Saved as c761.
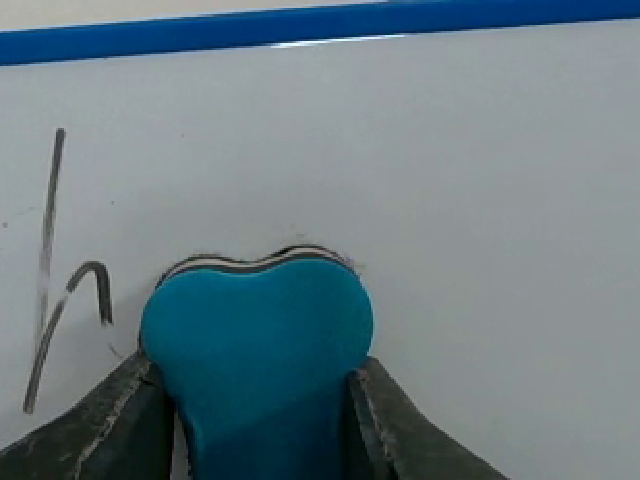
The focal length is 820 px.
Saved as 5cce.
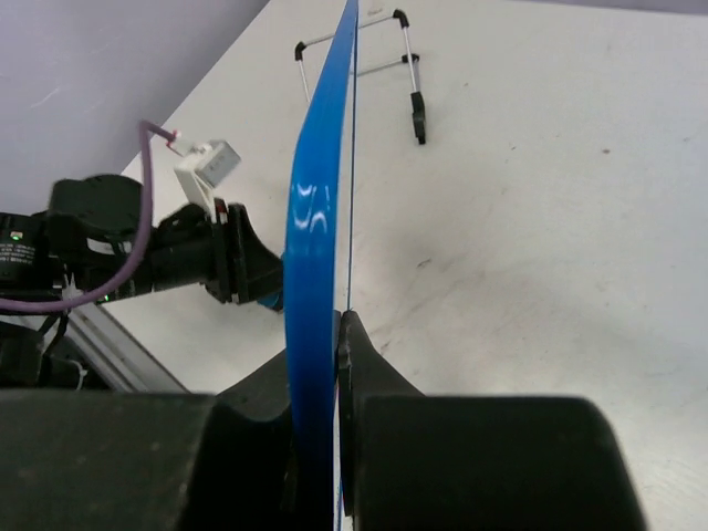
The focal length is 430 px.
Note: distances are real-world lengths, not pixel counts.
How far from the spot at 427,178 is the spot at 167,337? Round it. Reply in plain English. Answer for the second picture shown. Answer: The distance separating the spot at 167,337 and the spot at 427,178 is roughly 40 centimeters.
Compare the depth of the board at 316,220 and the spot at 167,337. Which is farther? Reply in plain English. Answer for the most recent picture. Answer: For the board at 316,220 versus the spot at 167,337, the deeper object is the spot at 167,337.
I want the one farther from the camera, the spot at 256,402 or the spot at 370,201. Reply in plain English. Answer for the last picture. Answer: As for the spot at 256,402 and the spot at 370,201, the farther away is the spot at 370,201.
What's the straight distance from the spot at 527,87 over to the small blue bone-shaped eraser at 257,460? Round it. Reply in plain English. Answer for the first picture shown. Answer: Measured point to point, the spot at 527,87 and the small blue bone-shaped eraser at 257,460 are 8 centimeters apart.
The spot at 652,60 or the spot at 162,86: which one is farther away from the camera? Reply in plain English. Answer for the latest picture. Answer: When the spot at 652,60 and the spot at 162,86 are compared by camera distance, the farther is the spot at 162,86.
